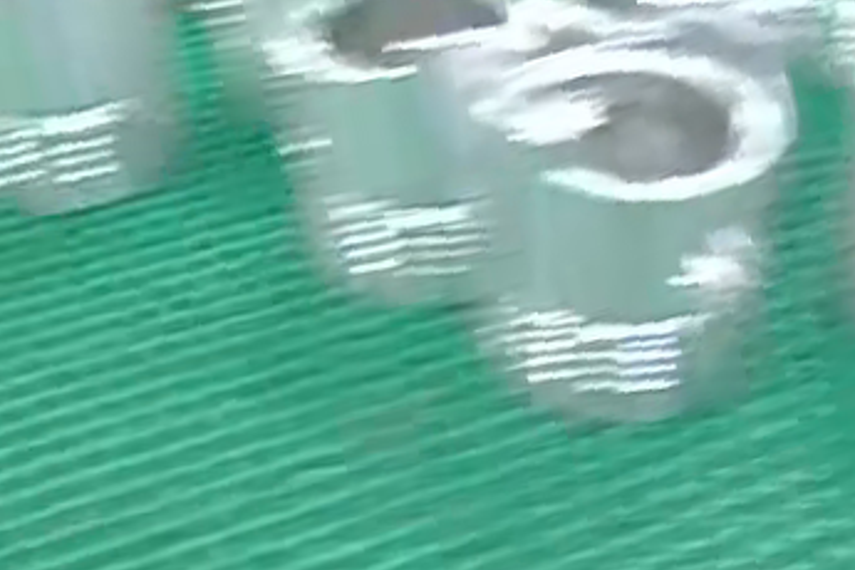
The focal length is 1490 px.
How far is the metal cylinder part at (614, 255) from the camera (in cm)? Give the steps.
Edges: (627, 44), (627, 421)
Real size ≈ 11.6 cm
Size in pixels = 421 − 44 = 377 px
Distance = focal length × real size ÷ size in pixels = 1490 × 11.6 ÷ 377 = 45.8 cm
